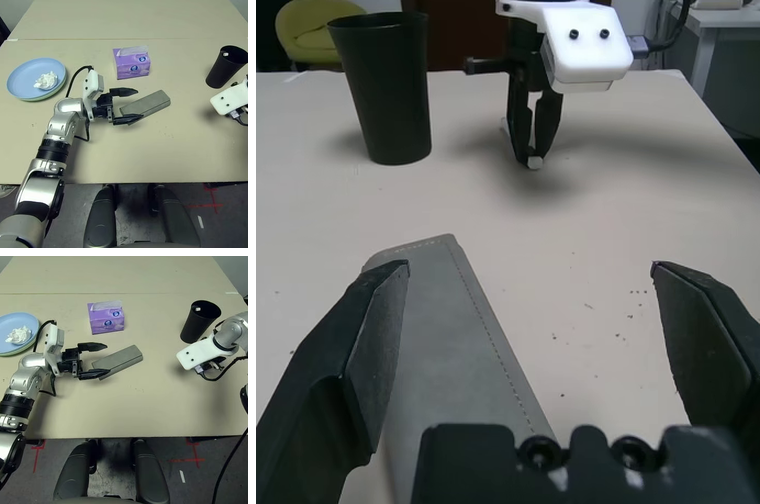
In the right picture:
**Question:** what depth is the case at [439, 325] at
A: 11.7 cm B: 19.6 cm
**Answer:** B

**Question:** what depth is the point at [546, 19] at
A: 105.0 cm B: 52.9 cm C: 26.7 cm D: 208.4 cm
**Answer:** C

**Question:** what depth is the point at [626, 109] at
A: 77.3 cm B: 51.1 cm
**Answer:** B

